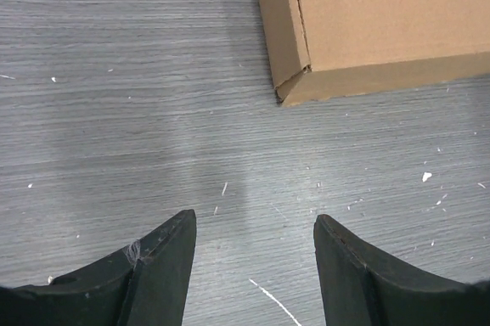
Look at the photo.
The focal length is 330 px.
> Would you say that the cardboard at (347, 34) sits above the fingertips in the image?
Yes.
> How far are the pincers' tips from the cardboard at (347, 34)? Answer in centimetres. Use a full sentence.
The cardboard sits 13.3 cm from the gripper's fingertips.
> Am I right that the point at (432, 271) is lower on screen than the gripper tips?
Yes.
